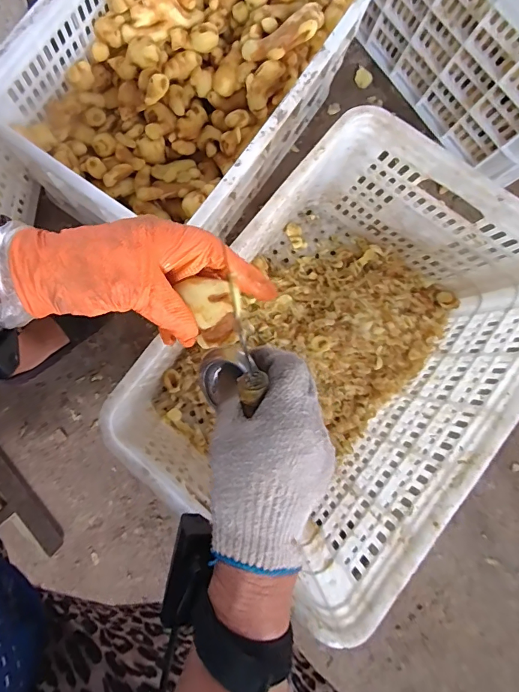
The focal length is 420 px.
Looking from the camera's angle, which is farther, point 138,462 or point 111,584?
point 111,584

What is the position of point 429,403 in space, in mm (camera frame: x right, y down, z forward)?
(230, 71, 665)

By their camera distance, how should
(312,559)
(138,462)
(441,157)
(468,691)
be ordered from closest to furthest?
1. (138,462)
2. (441,157)
3. (312,559)
4. (468,691)

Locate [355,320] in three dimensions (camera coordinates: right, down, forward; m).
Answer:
(0.147, -0.052, 0.727)

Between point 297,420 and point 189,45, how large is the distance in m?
0.607

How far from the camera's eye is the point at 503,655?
80.6 centimetres

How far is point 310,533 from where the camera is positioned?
0.698 m

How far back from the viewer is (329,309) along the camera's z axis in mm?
743

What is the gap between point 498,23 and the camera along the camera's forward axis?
0.612 metres

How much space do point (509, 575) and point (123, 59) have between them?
103.8cm

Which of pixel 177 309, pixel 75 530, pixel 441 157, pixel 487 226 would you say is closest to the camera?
pixel 177 309

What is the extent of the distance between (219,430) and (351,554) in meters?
0.362

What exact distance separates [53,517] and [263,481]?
23.67 inches

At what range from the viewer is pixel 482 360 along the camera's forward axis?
62.8cm

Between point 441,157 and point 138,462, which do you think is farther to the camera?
point 441,157

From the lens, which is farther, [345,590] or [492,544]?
[492,544]

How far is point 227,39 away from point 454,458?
2.199 feet

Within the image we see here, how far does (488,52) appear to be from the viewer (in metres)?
0.654

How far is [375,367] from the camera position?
0.751m

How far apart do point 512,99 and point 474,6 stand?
0.151m

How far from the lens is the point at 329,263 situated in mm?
781

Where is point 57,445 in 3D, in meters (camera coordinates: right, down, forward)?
(-0.363, 0.169, 0.723)

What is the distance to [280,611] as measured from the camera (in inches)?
11.47
